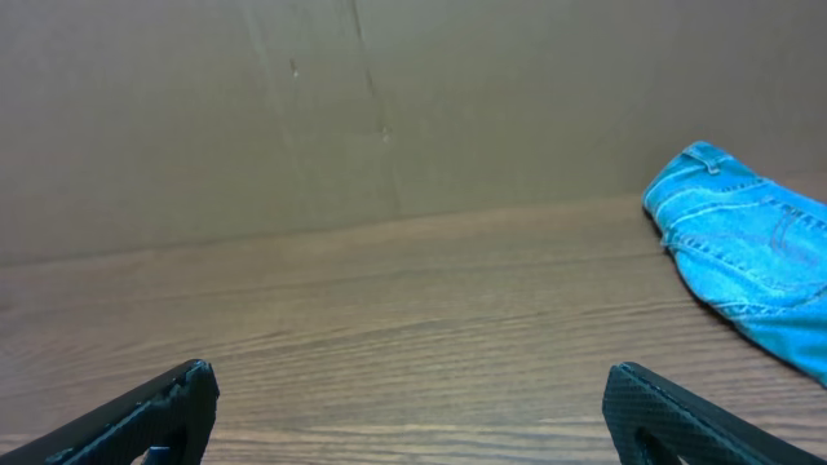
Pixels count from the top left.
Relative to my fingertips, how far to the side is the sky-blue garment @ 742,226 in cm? right by 32.0 centimetres
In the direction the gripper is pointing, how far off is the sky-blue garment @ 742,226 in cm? ~29.7 centimetres
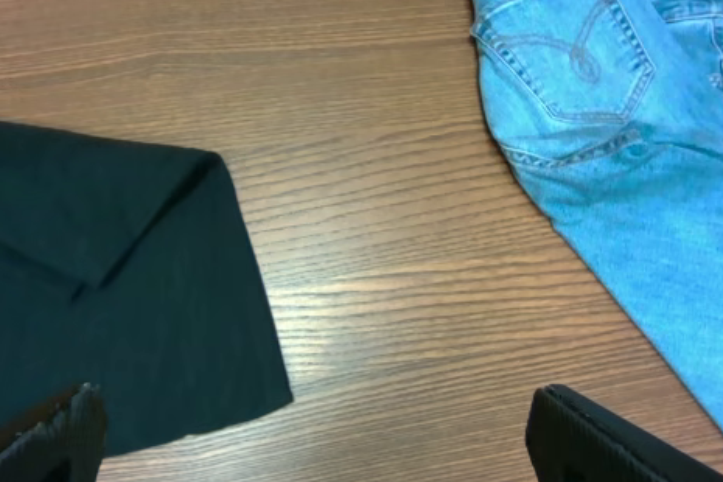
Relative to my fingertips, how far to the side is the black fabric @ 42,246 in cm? left by 21.5 centimetres
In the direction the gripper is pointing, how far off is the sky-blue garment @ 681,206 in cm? ~29.1 centimetres
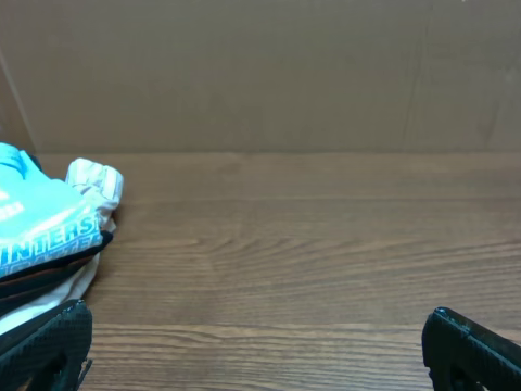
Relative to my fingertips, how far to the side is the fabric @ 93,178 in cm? left by 19.0 centimetres
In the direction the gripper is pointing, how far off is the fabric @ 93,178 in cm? ~29.6 centimetres
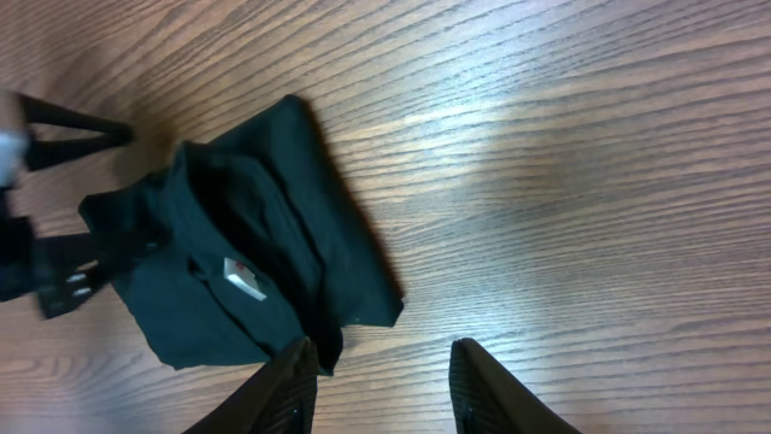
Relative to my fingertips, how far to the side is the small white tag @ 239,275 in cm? left by 9.8 centimetres
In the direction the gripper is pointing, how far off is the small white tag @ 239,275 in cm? ~15.2 centimetres
